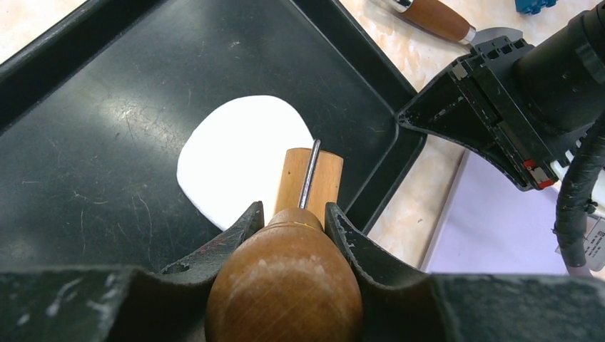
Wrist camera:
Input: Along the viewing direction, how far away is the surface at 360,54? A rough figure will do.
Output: roughly 266 millimeters
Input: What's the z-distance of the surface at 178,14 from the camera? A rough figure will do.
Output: roughly 221 millimeters
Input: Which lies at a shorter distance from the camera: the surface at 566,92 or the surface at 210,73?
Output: the surface at 566,92
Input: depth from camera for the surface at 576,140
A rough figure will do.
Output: roughly 187 millimeters
